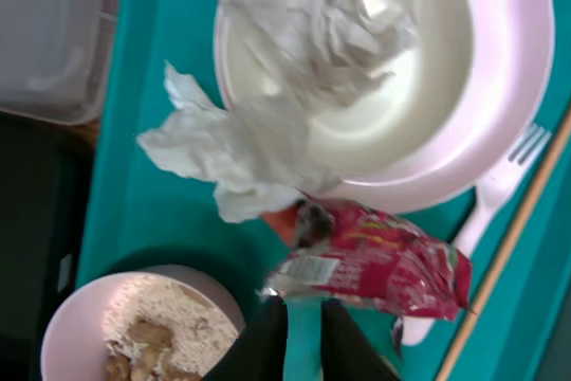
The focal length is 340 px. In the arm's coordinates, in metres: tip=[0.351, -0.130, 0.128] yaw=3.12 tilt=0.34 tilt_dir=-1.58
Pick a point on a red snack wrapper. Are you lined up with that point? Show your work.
Red snack wrapper: at (365, 259)
Going straight down, the gripper lands at: (303, 219)
Error right in the image ≈ 0.026 m
Error up in the image ≈ 0.002 m
Image right, in the arm's axes = (cos(yaw), sin(yaw)) = (cos(3.12), sin(3.12)) = (-1.000, 0.022)
Image up, in the arm's axes = (-sin(yaw), cos(yaw)) = (-0.022, -1.000)
Move = error right × image right + error up × image up = 0.026 × (-1.000, 0.022) + 0.002 × (-0.022, -1.000) = (-0.026, -0.001) m
New position = tip + move = (0.351, -0.130) + (-0.026, -0.001) = (0.325, -0.131) m
Distance to move = √((-0.026)² + (-0.001)²) = 0.026 m
Lined up (within 0.02 m)? 0.026 ≥ 0.02, so no
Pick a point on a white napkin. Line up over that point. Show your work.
White napkin: at (238, 148)
Going straight down, the gripper lands at: (303, 219)
Error right in the image ≈ -0.028 m
Error up in the image ≈ 0.045 m
Image right, in the arm's axes = (cos(yaw), sin(yaw)) = (cos(3.12), sin(3.12)) = (-1.000, 0.022)
Image up, in the arm's axes = (-sin(yaw), cos(yaw)) = (-0.022, -1.000)
Move = error right × image right + error up × image up = -0.028 × (-1.000, 0.022) + 0.045 × (-0.022, -1.000) = (0.027, -0.046) m
New position = tip + move = (0.351, -0.130) + (0.027, -0.046) = (0.378, -0.176) m
Distance to move = √(0.027² + (-0.046)²) = 0.053 m
Lined up already (within 0.02 m)? 0.053 ≥ 0.02, so no
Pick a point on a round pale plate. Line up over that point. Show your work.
Round pale plate: at (453, 152)
Going straight down, the gripper lands at: (303, 219)
Error right in the image ≈ 0.090 m
Error up in the image ≈ 0.045 m
Image right, in the arm's axes = (cos(yaw), sin(yaw)) = (cos(3.12), sin(3.12)) = (-1.000, 0.022)
Image up, in the arm's axes = (-sin(yaw), cos(yaw)) = (-0.022, -1.000)
Move = error right × image right + error up × image up = 0.090 × (-1.000, 0.022) + 0.045 × (-0.022, -1.000) = (-0.091, -0.043) m
New position = tip + move = (0.351, -0.130) + (-0.091, -0.043) = (0.260, -0.173) m
Distance to move = √((-0.091)² + (-0.043)²) = 0.101 m
Lined up already (within 0.02 m)? 0.101 ≥ 0.02, so no
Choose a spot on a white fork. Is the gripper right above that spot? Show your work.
White fork: at (497, 184)
Going straight down, the gripper lands at: (303, 219)
Error right in the image ≈ 0.120 m
Error up in the image ≈ 0.026 m
Image right, in the arm's axes = (cos(yaw), sin(yaw)) = (cos(3.12), sin(3.12)) = (-1.000, 0.022)
Image up, in the arm's axes = (-sin(yaw), cos(yaw)) = (-0.022, -1.000)
Move = error right × image right + error up × image up = 0.120 × (-1.000, 0.022) + 0.026 × (-0.022, -1.000) = (-0.121, -0.023) m
New position = tip + move = (0.351, -0.130) + (-0.121, -0.023) = (0.230, -0.153) m
Distance to move = √((-0.121)² + (-0.023)²) = 0.123 m
Lined up (within 0.02 m)? 0.123 ≥ 0.02, so no
